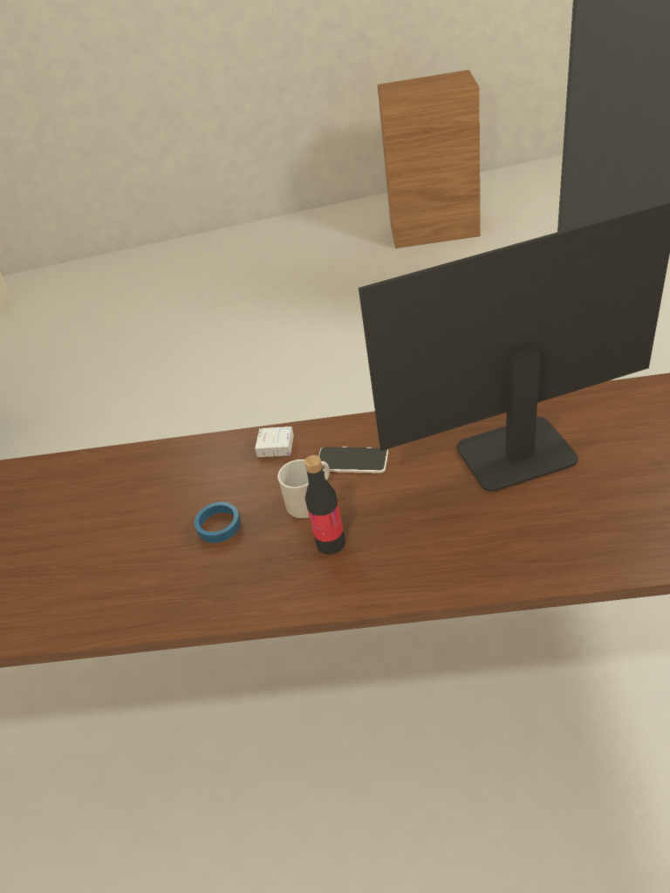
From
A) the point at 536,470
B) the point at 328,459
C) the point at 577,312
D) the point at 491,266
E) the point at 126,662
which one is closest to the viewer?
the point at 491,266

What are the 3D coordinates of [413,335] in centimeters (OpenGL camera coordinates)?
(14.1, 19.9, -130.8)

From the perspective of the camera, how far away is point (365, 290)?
122.2 cm

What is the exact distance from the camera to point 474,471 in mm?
1556

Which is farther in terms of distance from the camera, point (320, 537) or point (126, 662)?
point (126, 662)

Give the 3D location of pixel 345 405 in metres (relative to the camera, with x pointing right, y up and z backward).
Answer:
(0.041, 0.154, -2.777)

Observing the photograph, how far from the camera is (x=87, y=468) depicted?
175.8 cm

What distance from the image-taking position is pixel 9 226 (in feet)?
12.71

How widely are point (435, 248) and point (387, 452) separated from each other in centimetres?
220.2

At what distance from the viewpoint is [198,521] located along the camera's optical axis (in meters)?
1.54

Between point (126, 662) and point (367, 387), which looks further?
point (367, 387)

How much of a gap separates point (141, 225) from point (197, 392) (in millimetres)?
1515

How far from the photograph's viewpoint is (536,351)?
1391 millimetres

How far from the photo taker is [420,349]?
4.371 feet

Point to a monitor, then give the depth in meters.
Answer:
(515, 338), 1.381 meters

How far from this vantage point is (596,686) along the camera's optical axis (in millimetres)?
1819

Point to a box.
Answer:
(274, 441)

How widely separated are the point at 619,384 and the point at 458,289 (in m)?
0.64

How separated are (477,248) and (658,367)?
1.18 metres
